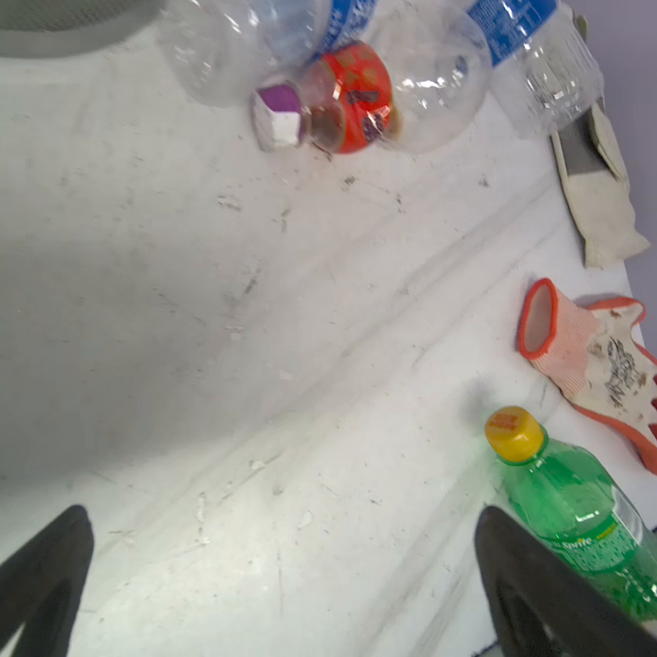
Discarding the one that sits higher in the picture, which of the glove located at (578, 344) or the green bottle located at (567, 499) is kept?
the green bottle

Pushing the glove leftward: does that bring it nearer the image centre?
yes

